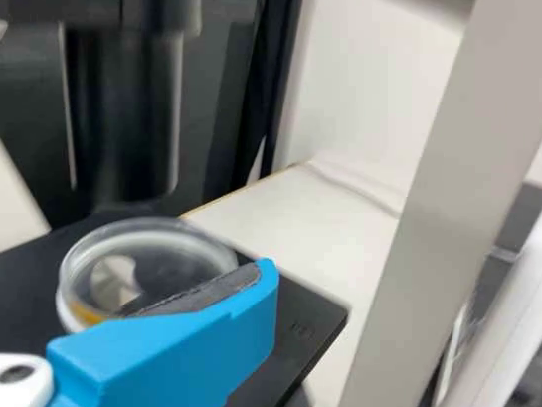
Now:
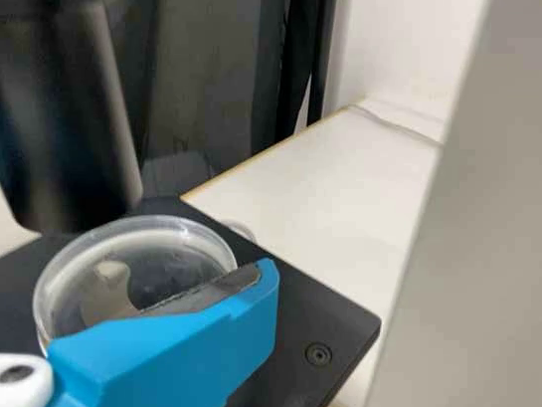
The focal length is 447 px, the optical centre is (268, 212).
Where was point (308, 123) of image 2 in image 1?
[261, 177]
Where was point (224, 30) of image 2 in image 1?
[189, 88]
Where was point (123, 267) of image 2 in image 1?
[128, 262]
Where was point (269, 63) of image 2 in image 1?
[227, 121]
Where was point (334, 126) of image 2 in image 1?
[288, 179]
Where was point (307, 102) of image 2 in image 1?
[260, 159]
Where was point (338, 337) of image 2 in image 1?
[317, 320]
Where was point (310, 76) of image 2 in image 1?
[264, 136]
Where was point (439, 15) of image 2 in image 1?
[378, 91]
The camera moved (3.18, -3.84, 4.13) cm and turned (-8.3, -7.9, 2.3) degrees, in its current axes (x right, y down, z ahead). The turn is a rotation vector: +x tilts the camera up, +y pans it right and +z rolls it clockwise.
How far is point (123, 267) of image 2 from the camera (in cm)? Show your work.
Same point in image 1: (128, 262)
Lens distortion: small
Corrected for the turn = (128, 262) rotated by (8.3, 7.9, -2.3) degrees = (195, 201)
Shift in x = 195 - 123 = 72 px
Pixels from centre = 195 - 268 = -73 px
Depth = (focal length * move right - pixels from centre * move ahead) / shift = (447 * 3.18 - (-73) * 4.13) / 72 = (1421.46 - (-301.49)) / 72 = 1722.95 / 72 = 23.9 cm
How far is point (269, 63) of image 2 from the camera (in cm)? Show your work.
Same point in image 1: (227, 121)
Lens distortion: small
Corrected for the turn = (227, 121) rotated by (8.3, 7.9, -2.3) degrees = (283, 52)
Shift in x = 283 - 269 = 14 px
Pixels from centre = 283 - 268 = 15 px
Depth = (focal length * move right - pixels from centre * move ahead) / shift = (447 * 3.18 - 15 * 4.13) / 14 = (1421.46 - 61.95) / 14 = 1359.51 / 14 = 97.1 cm
